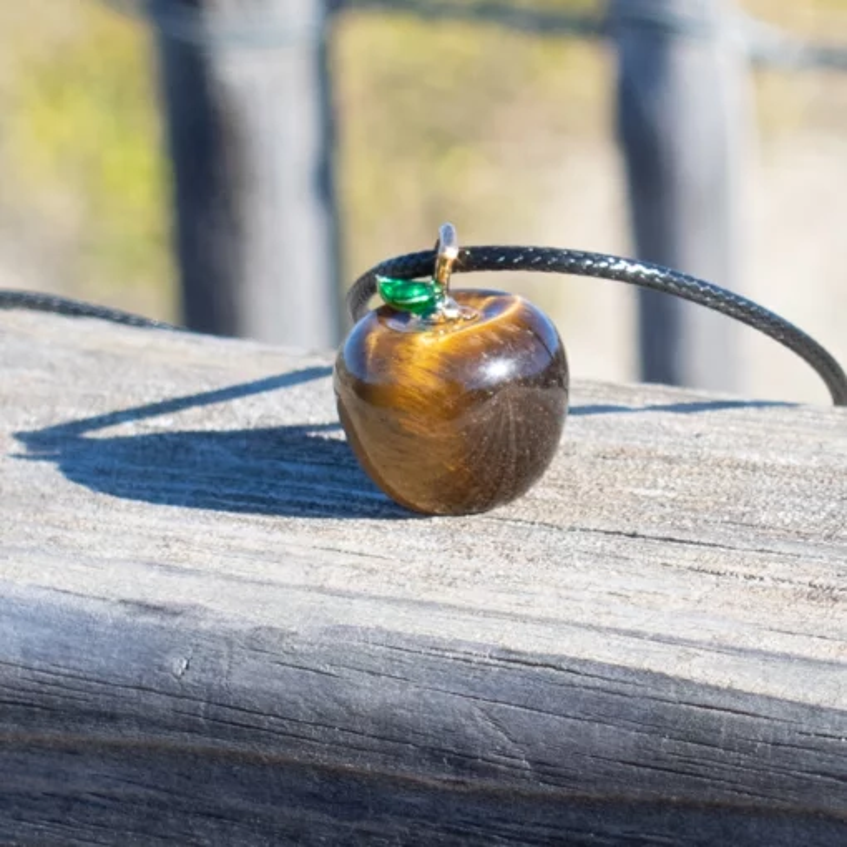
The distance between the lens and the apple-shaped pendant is 21.5 centimetres.
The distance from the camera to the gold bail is 21.9 centimetres.
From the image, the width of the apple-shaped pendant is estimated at 2.1 centimetres.
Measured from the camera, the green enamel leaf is 21.8 centimetres away.
